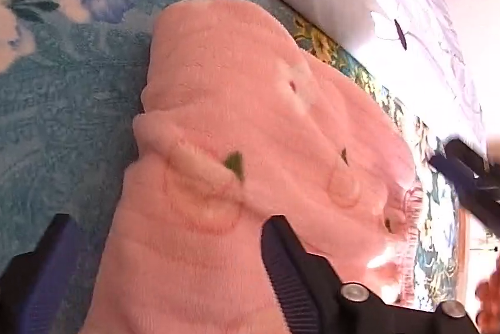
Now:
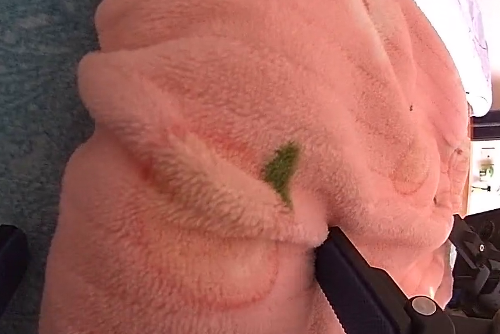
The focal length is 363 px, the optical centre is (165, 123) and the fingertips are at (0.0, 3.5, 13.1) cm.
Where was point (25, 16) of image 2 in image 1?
[97, 91]
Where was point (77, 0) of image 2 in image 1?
[127, 84]
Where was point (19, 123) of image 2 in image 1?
[92, 153]
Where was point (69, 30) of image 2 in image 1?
[122, 102]
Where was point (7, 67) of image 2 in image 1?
[86, 120]
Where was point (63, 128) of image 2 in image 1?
[116, 159]
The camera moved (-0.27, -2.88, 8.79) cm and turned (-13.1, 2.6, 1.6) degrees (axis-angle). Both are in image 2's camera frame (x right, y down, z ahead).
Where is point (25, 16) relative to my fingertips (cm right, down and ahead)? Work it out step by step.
Same point in image 1: (97, 91)
Lens distortion: too large to triangulate
Depth ~ 11.9 cm
Right of the camera ~ -5.0 cm
Down from the camera ~ -3.8 cm
From the fingertips = (right, down, depth) - fingertips = (-5.0, -3.8, 11.9) - (0.0, 3.5, 13.1) = (-5.0, -7.3, -1.2) cm
Between the fingers? no
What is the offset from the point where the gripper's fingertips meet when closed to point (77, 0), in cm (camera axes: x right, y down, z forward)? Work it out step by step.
Same point in image 1: (127, 84)
Lens distortion: too large to triangulate
Depth ~ 13.1 cm
Right of the camera ~ -3.4 cm
Down from the camera ~ -4.7 cm
From the fingertips = (right, down, depth) - fingertips = (-3.4, -4.7, 13.1) - (0.0, 3.5, 13.1) = (-3.4, -8.2, 0.0) cm
Between the fingers? no
